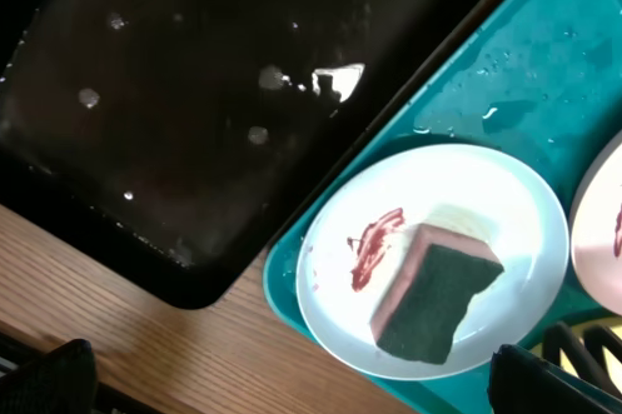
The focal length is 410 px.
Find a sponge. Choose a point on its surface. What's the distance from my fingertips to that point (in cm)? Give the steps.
Where the fingertips would meet: pixel (289, 362), depth: about 9.5 cm
Sponge: pixel (451, 268), depth: about 26.5 cm
Ahead = object depth - fingertip depth = 26.5 - 9.5 = 17.0 cm
Right of the fingertips: about 10.4 cm
Down from the fingertips: about -0.1 cm
Distance = sqrt(ahead^2 + right^2 + down^2) = sqrt(17.0^2 + 10.4^2 + (-0.1)^2) = 19.9 cm
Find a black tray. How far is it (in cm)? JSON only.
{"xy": [309, 30], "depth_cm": 23.4}
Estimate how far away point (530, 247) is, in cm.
29.1
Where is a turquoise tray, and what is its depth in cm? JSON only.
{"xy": [576, 56], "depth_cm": 24.4}
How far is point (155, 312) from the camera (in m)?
0.313
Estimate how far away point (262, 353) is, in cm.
33.3
